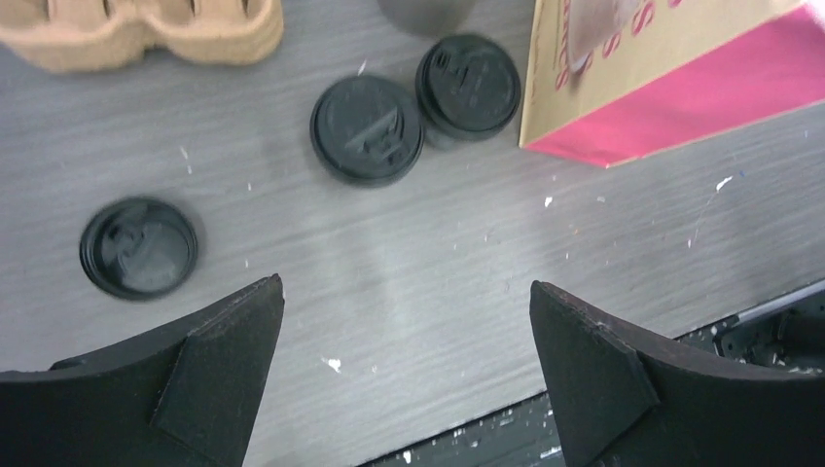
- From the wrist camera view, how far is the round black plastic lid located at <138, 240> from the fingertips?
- 33.1 cm
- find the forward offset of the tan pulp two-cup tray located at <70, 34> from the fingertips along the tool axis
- 23.1 cm
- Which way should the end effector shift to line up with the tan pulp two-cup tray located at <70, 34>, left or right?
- Left
